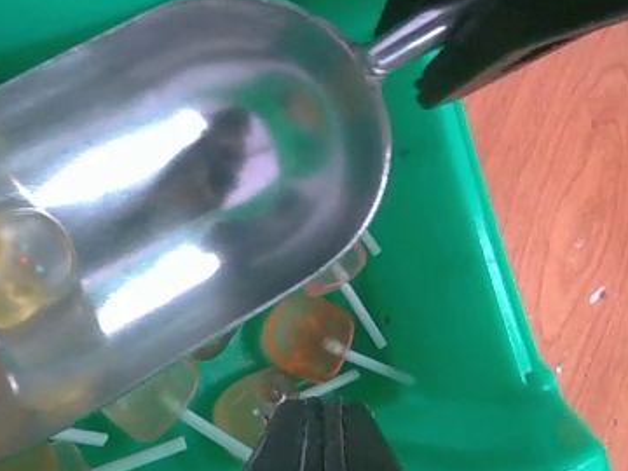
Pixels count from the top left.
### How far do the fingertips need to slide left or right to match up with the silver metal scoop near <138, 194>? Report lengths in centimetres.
left: 3.7 cm

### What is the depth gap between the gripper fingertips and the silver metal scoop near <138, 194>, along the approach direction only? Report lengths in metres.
0.052 m

